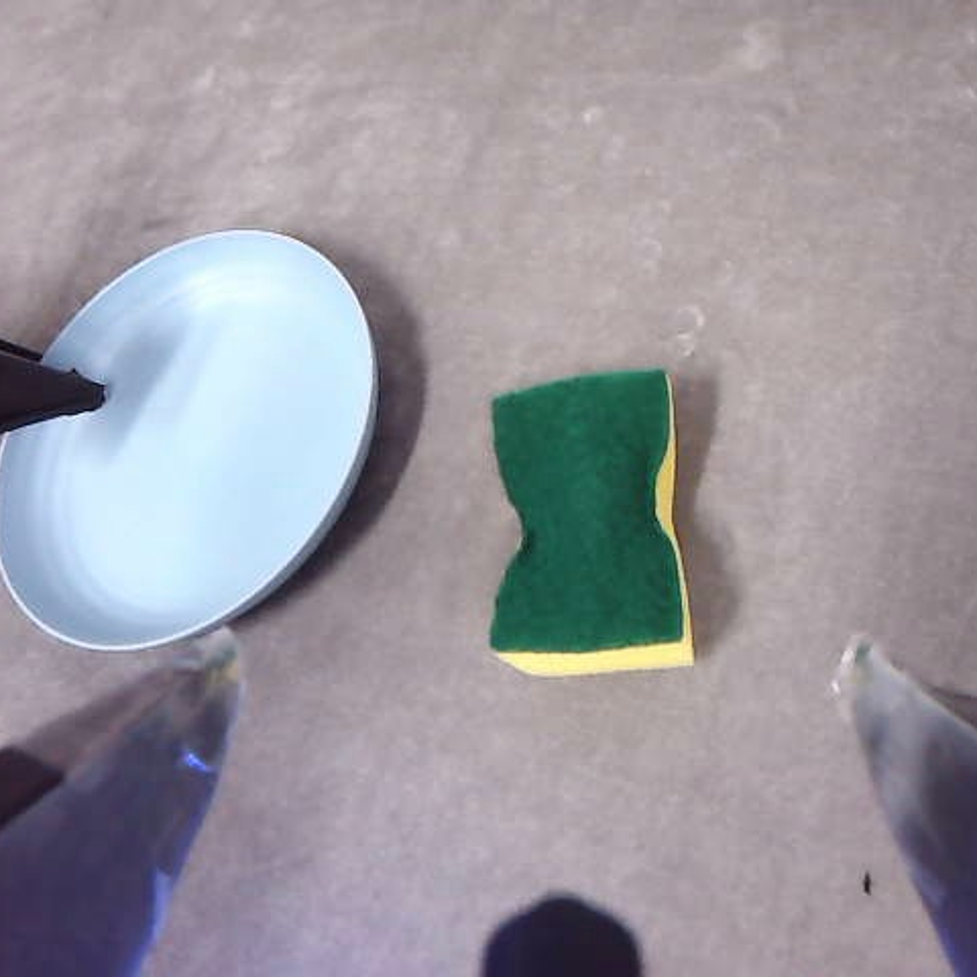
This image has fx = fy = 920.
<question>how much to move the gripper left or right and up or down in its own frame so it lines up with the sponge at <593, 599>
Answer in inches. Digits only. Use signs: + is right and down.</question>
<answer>+0.6, +2.8</answer>
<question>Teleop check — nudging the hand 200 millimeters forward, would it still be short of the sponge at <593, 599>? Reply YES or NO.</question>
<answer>NO</answer>
